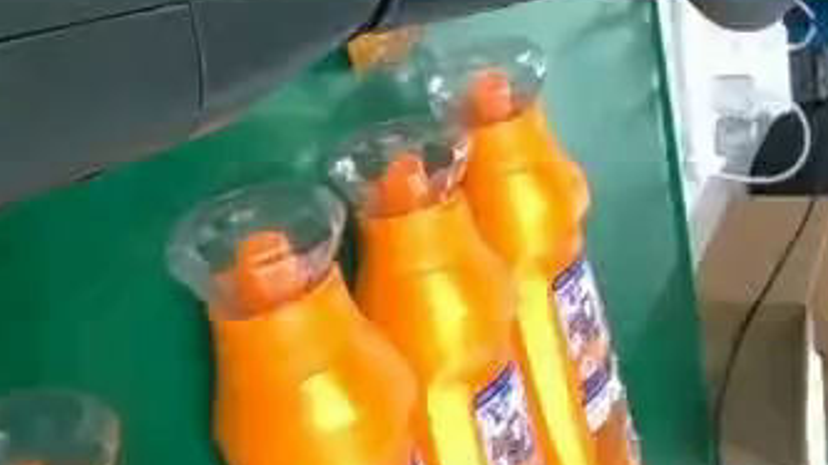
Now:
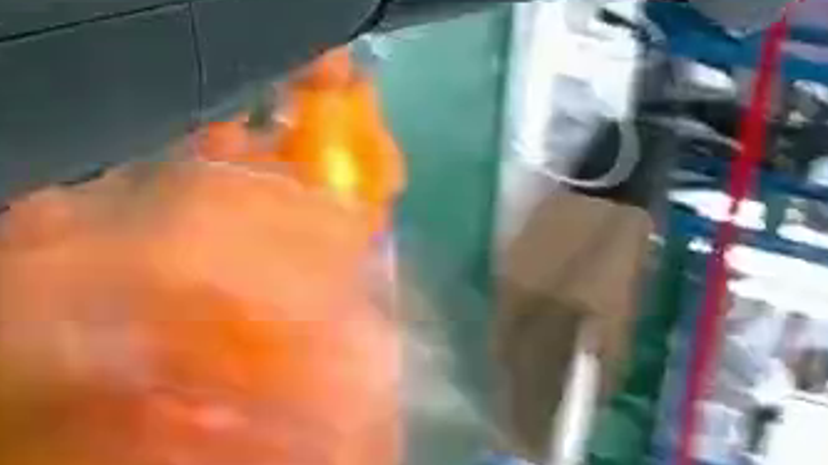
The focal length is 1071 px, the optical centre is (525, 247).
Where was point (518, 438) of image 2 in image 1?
[759, 459]
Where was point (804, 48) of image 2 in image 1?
out of view
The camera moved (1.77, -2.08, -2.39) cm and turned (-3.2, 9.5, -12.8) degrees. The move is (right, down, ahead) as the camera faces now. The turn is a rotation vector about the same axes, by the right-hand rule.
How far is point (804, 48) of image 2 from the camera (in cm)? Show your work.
In image 1: out of view, so can't triangulate
Depth by eye ≈ 237.8 cm
